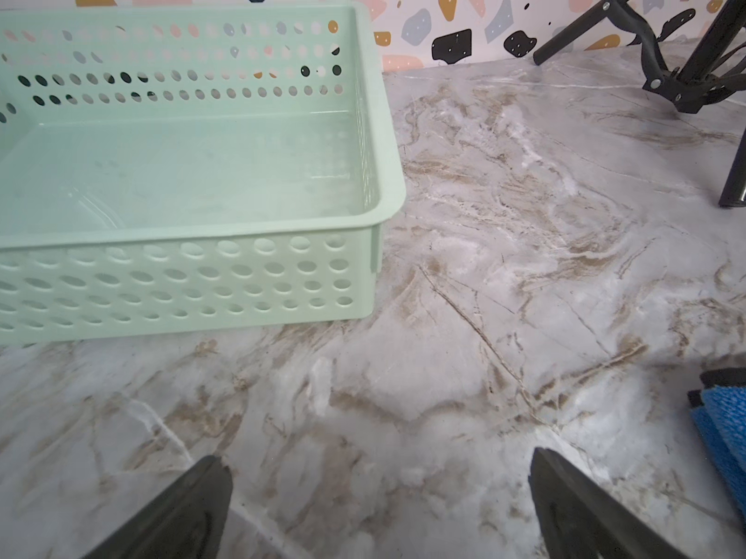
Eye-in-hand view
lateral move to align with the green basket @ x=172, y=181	left by 17 cm
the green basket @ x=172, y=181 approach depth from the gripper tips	20 cm
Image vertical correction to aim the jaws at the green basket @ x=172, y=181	up
